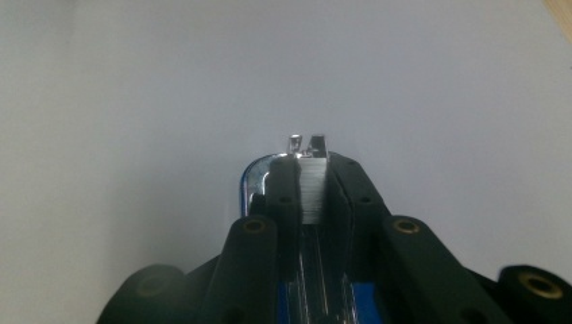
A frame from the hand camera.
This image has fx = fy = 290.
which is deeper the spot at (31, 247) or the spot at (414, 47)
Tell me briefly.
The spot at (414, 47), by depth.
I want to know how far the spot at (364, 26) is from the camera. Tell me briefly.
I'd say 7.9 inches.
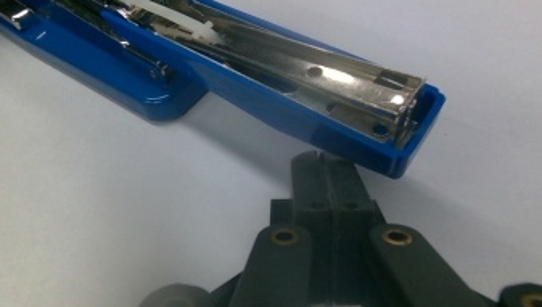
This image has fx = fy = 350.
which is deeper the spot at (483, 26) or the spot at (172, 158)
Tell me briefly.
The spot at (483, 26), by depth.
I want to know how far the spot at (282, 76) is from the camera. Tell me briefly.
I'd say 3.8 inches.
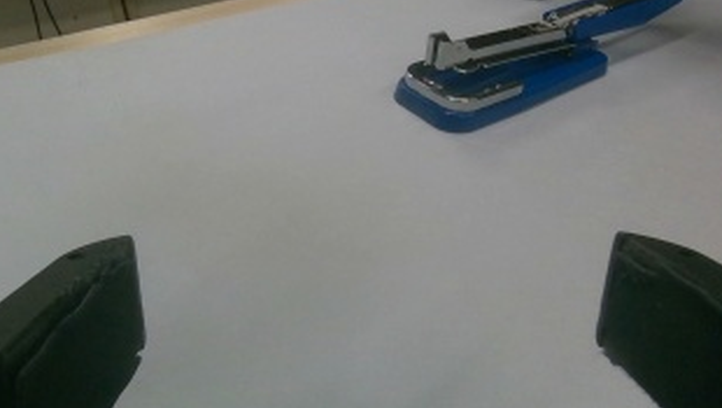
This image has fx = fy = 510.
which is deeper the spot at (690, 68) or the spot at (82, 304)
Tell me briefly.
The spot at (690, 68), by depth.
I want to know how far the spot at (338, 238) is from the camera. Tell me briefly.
I'd say 8.1 inches.
